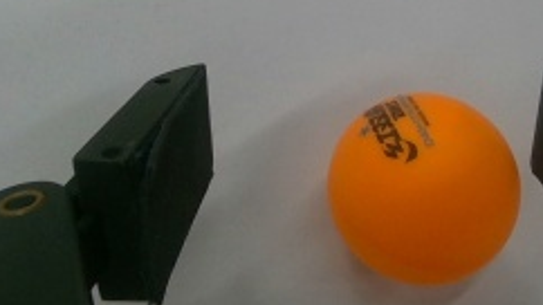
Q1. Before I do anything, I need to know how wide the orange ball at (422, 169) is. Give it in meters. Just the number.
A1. 0.038

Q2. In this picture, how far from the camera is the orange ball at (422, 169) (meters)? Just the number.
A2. 0.089

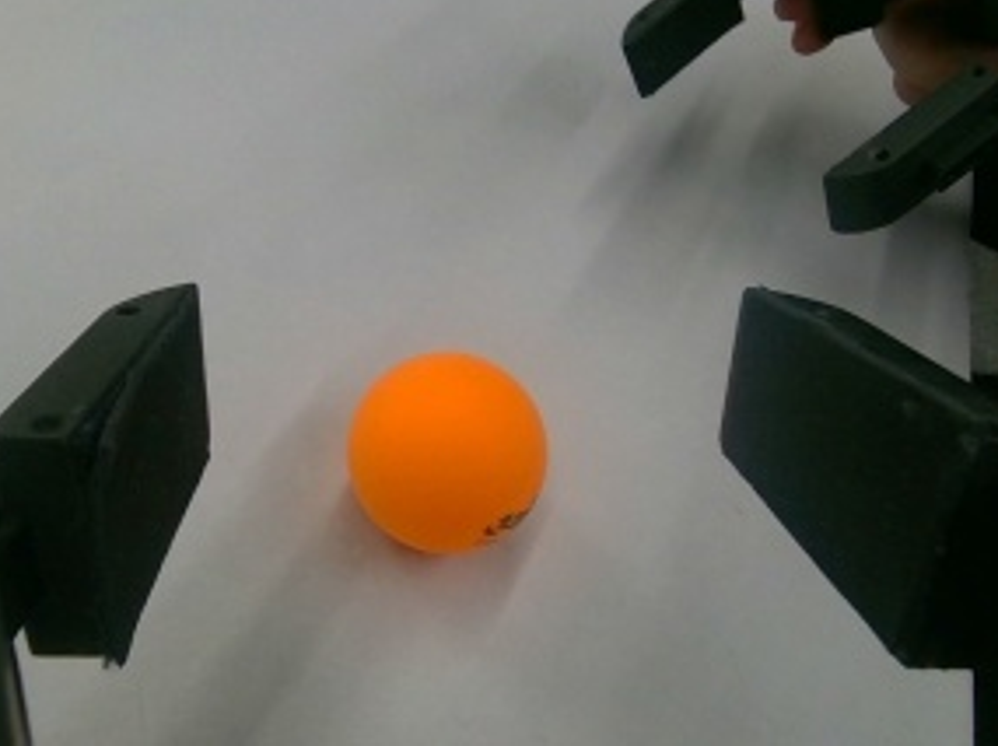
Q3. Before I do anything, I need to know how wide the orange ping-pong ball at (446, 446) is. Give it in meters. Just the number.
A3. 0.037

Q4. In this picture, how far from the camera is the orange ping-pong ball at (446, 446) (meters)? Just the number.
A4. 0.138

